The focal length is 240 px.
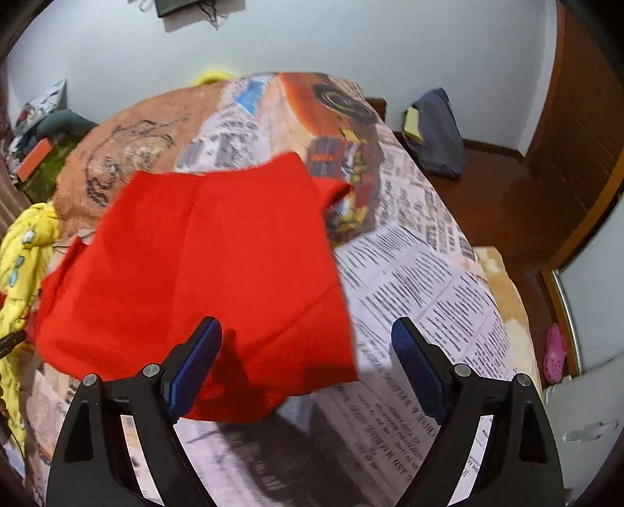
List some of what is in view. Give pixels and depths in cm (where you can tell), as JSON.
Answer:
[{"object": "bed sheet", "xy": [425, 273], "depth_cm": 18.8}, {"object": "floor", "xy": [507, 195]}, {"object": "red garment", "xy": [203, 269], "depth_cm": 15.6}]

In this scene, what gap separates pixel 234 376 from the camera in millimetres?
118

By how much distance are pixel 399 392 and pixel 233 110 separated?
0.434 metres

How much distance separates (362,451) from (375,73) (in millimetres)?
1366

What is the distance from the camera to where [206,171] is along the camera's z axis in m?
0.294

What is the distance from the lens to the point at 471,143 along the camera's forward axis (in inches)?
46.17

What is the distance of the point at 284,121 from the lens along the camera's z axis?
1.171ft

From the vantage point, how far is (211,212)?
186 millimetres

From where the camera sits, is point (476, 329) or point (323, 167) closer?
point (476, 329)

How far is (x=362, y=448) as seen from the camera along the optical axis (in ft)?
0.369

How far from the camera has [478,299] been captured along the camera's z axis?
0.164m

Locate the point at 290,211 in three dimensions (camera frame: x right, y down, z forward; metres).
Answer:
(-0.010, -0.034, 0.172)

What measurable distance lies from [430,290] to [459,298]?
28 mm

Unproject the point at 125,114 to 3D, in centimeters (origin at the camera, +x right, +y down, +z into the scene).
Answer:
(-44.8, -36.2, 39.0)

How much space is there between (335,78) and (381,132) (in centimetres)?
25.8

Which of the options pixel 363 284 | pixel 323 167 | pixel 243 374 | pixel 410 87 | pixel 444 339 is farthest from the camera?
pixel 410 87

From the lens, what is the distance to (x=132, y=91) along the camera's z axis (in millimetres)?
818

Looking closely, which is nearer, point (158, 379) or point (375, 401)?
point (158, 379)
